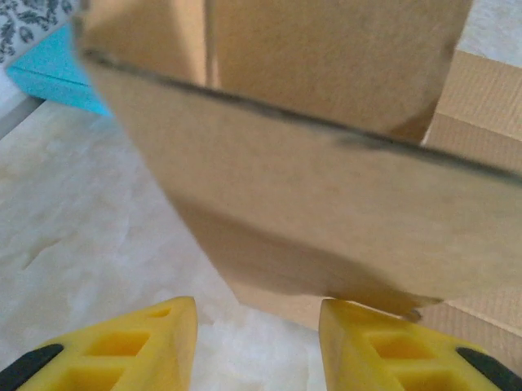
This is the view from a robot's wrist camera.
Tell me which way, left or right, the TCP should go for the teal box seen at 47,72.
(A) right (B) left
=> B
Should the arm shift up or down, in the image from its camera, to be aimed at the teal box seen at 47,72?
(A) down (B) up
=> B
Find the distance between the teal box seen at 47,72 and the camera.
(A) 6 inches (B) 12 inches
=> B
